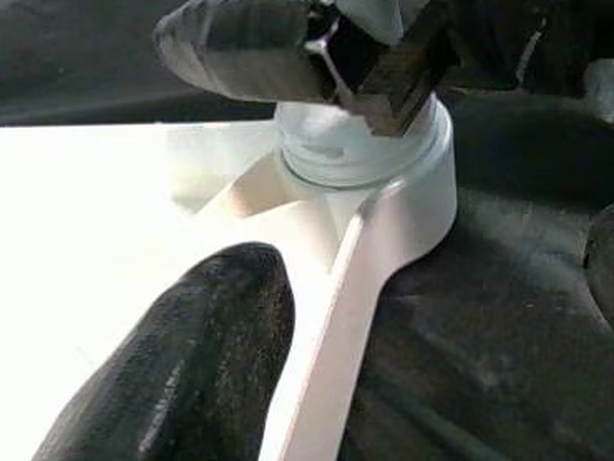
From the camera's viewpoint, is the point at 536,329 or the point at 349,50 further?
the point at 536,329

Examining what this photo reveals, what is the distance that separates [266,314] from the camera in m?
0.09

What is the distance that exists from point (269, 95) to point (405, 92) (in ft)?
0.12

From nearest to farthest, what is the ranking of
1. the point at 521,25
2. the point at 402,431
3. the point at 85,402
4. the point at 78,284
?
the point at 85,402
the point at 521,25
the point at 402,431
the point at 78,284

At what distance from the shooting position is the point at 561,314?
19.3 cm

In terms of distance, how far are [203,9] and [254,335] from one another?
0.378 ft

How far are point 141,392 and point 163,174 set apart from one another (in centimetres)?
20.0

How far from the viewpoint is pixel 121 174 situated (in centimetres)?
26.5

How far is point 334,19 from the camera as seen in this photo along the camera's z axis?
14.7 centimetres

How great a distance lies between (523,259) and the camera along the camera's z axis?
209 mm

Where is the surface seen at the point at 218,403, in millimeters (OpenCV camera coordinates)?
(-9, 18, 71)

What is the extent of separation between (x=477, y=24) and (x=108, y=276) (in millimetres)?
155

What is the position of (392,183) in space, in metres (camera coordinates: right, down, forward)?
(0.026, -0.014, 0.200)

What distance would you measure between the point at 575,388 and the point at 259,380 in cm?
12.2

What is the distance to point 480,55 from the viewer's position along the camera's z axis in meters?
0.14

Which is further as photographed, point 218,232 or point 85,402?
point 218,232

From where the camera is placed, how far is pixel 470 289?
0.681 feet

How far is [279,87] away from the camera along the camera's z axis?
162 mm

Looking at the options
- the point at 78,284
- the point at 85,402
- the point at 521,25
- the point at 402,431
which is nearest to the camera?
the point at 85,402

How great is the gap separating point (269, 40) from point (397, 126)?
0.04 meters

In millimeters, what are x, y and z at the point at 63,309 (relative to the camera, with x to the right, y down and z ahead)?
(-80, 26, 235)

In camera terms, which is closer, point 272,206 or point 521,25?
point 521,25

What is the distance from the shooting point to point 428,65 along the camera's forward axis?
0.15m
